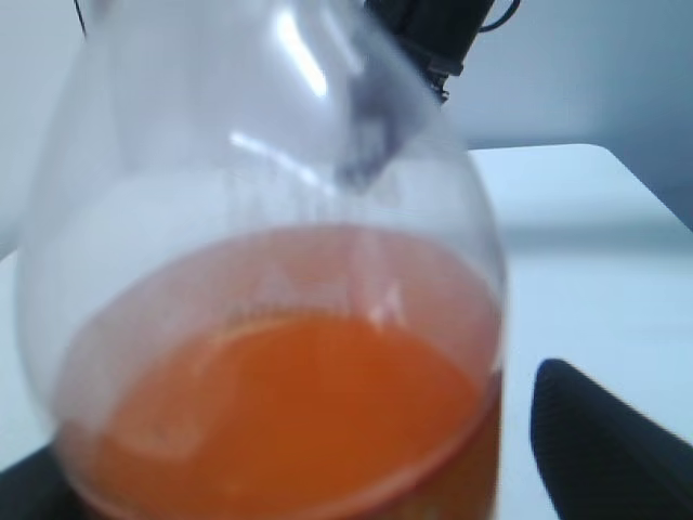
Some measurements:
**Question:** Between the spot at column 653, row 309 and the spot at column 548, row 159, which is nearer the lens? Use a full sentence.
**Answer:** Between the spot at column 548, row 159 and the spot at column 653, row 309, the one closer to the camera is the spot at column 653, row 309.

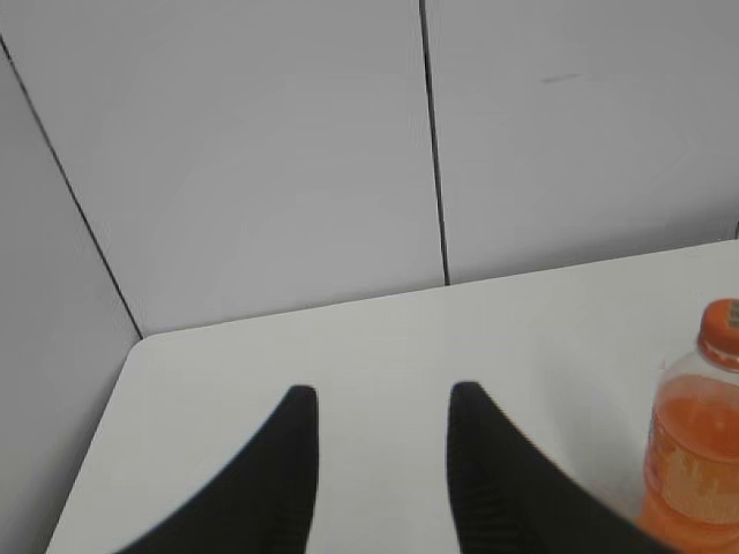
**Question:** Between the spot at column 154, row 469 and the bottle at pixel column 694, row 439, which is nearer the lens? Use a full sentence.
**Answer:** Between the bottle at pixel column 694, row 439 and the spot at column 154, row 469, the one closer to the camera is the bottle at pixel column 694, row 439.

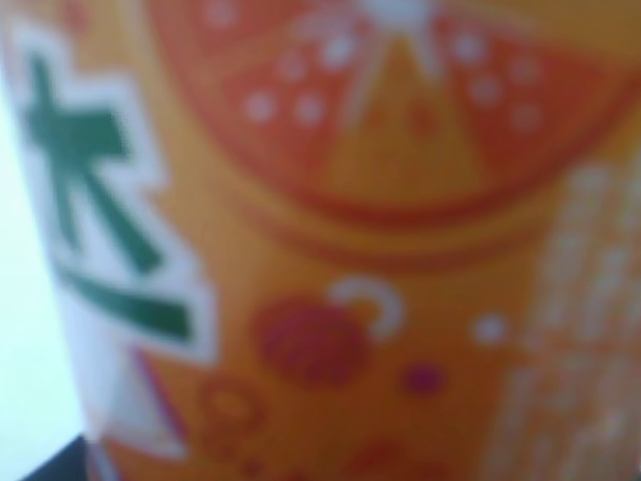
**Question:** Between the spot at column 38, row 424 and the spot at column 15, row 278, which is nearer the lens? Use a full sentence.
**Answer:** Between the spot at column 15, row 278 and the spot at column 38, row 424, the one closer to the camera is the spot at column 38, row 424.

